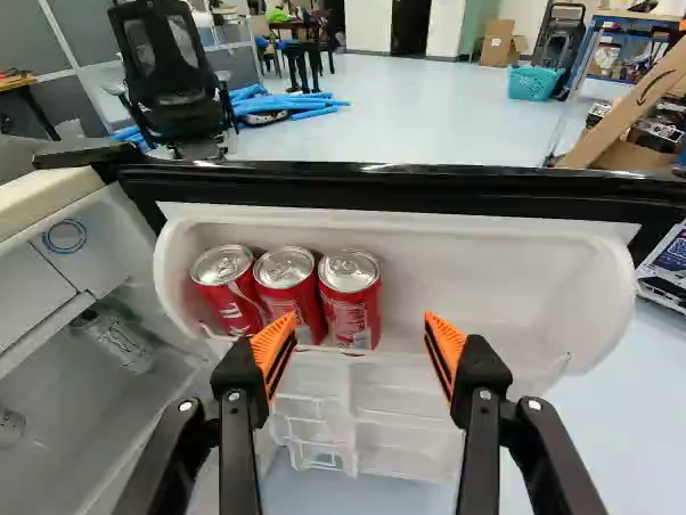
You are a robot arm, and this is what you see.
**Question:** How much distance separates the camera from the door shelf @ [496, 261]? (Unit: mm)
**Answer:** 235 mm

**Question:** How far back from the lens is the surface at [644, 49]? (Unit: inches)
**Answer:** 105.7 in

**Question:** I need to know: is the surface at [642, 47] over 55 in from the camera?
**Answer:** yep

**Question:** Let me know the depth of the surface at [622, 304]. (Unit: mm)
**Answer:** 173 mm

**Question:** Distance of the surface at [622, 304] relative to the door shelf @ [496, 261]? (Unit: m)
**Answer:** 0.089 m

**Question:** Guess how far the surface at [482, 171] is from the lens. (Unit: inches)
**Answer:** 7.8 in

